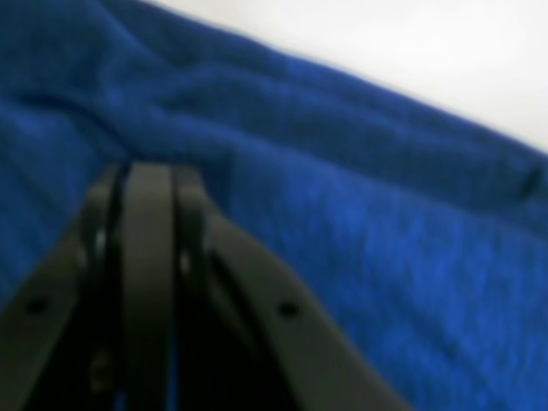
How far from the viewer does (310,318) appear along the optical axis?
0.083 meters

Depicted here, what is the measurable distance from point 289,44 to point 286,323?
110 mm

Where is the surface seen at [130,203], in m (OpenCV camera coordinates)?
(-0.024, 0.000, 0.098)

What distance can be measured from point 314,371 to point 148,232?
36 mm

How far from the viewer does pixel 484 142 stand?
0.174 m

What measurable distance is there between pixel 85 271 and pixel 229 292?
2.2 centimetres

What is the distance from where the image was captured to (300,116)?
0.169 meters

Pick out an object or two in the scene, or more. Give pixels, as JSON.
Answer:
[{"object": "blue t-shirt", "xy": [391, 275]}]

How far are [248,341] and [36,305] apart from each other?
3.0 cm

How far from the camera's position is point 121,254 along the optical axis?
9.4 cm

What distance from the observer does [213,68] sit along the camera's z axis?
0.169 metres

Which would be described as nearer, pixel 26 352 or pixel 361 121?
pixel 26 352

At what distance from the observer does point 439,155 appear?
17.2 cm

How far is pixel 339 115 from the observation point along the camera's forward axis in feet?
0.560

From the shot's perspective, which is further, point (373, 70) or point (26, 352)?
point (373, 70)

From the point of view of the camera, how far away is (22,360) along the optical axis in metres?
0.068

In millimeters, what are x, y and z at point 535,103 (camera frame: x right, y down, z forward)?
(65, -25, 175)
